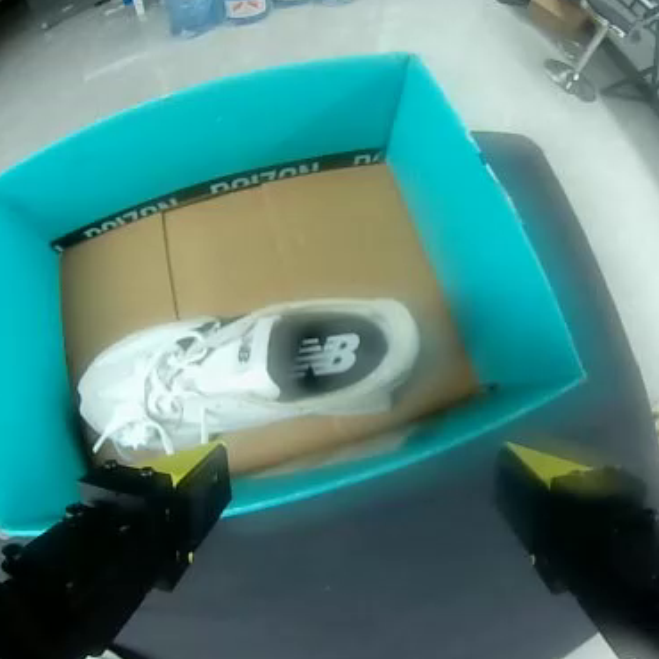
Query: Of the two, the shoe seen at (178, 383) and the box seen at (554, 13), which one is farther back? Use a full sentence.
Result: Between the shoe seen at (178, 383) and the box seen at (554, 13), the one lying at greater depth is the box.
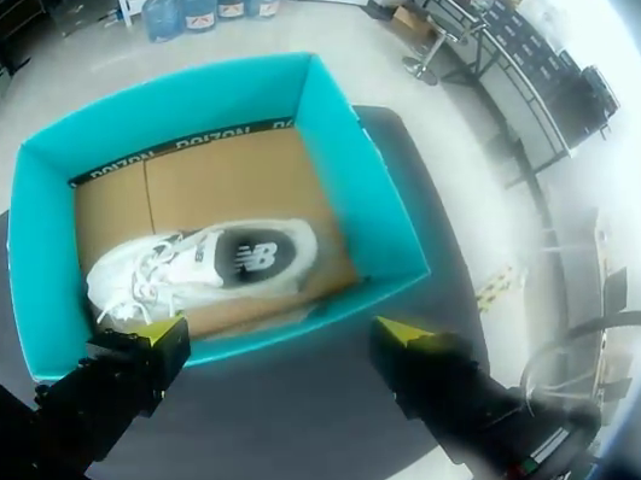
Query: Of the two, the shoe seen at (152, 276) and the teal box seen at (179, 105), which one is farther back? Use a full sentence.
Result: Between the shoe seen at (152, 276) and the teal box seen at (179, 105), the one lying at greater depth is the teal box.
